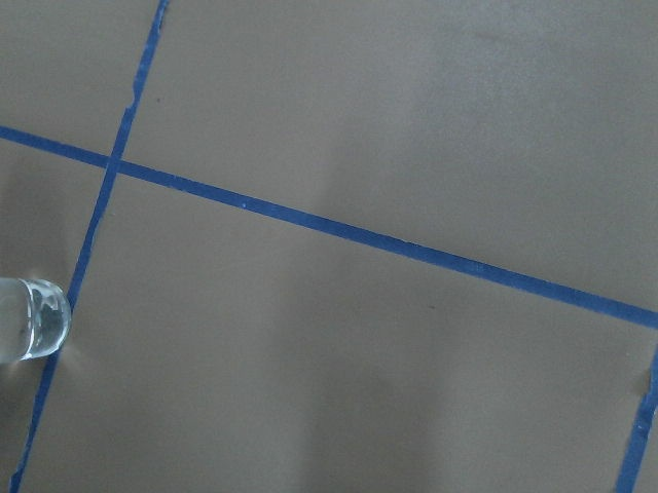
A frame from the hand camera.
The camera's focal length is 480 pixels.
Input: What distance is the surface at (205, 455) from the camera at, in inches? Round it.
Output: about 13 in
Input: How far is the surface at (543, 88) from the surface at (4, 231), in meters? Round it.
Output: about 0.42 m
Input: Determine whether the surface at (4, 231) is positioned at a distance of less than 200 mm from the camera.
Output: no
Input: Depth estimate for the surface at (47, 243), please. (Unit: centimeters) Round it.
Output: about 37 cm
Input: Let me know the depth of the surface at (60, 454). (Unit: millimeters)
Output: about 360 mm
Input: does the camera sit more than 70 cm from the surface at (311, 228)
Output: no
